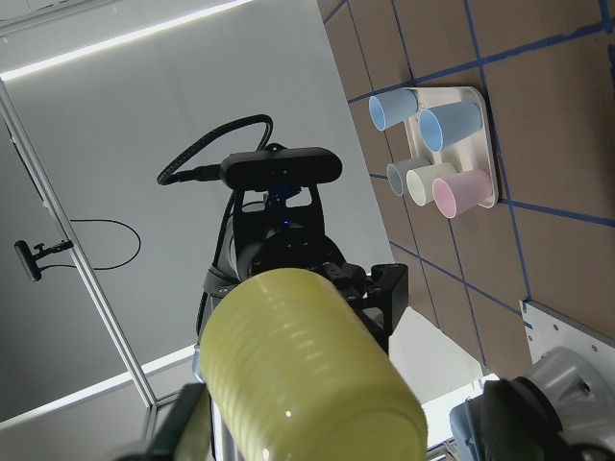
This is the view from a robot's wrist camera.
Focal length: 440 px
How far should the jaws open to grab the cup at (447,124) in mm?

Around 64 mm, I'd say.

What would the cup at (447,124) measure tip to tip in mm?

I'd guess 103 mm.

